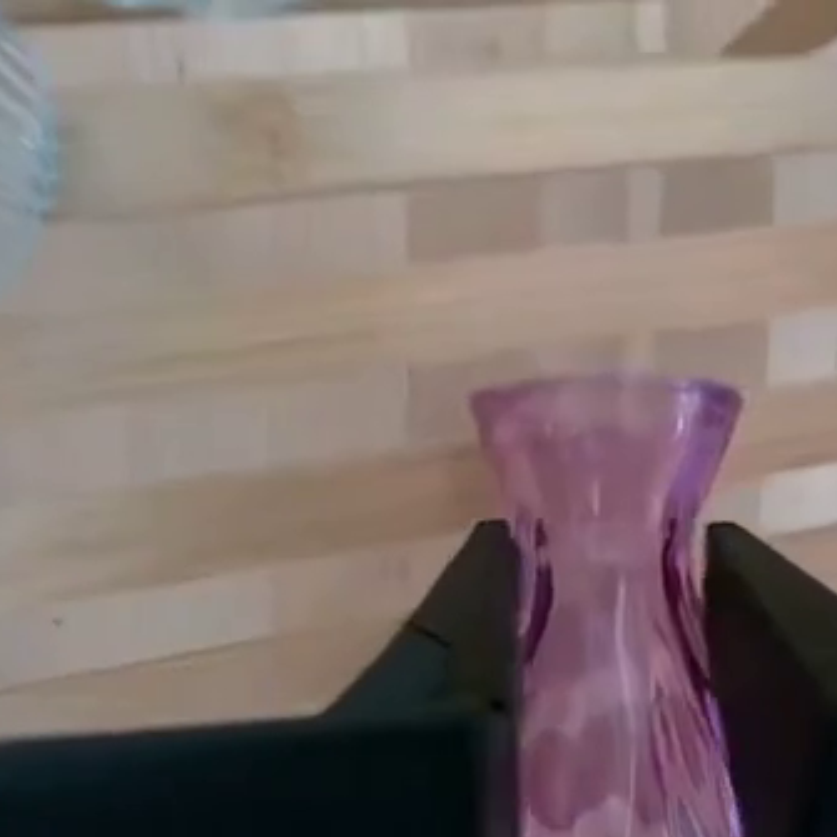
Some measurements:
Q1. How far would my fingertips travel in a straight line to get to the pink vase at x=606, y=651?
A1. 0.013m

